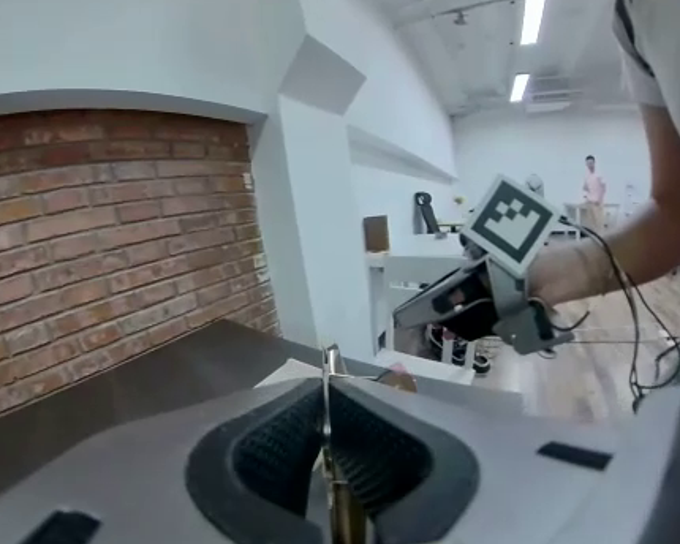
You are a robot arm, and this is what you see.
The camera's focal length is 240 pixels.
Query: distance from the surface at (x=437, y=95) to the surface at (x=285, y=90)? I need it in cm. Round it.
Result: Approx. 374 cm.
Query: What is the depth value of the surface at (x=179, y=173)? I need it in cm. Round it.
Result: Approx. 59 cm.
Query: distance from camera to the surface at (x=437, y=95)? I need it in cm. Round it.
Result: Approx. 314 cm.
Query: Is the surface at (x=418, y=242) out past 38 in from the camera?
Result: Yes.
